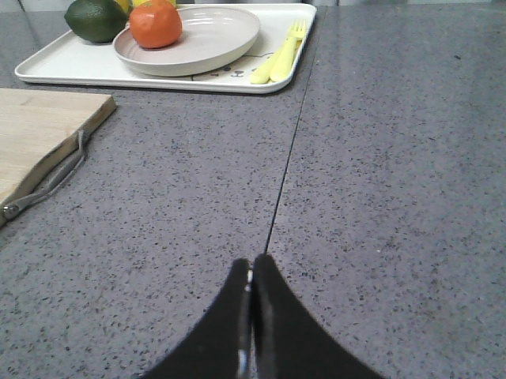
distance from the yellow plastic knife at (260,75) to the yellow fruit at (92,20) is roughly 277 mm
